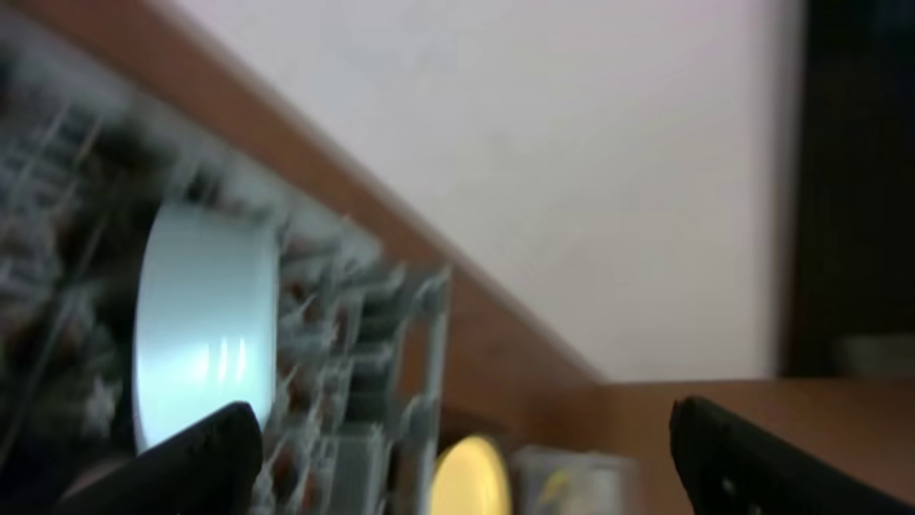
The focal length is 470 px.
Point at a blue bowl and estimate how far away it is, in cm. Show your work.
Pixel: (200, 336)
Edges: (134, 325), (276, 329)
Span in the image = √((276 - 134)² + (329 - 325)²) = 142 px
True span ≈ 5.6 cm
Depth = focal length × true span / span in the image = 470 × 5.6 / 142 = 18.5 cm
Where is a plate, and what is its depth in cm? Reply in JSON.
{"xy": [472, 479], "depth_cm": 55.2}
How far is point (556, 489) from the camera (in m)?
0.71
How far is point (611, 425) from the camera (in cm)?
114.4
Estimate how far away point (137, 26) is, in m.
0.30
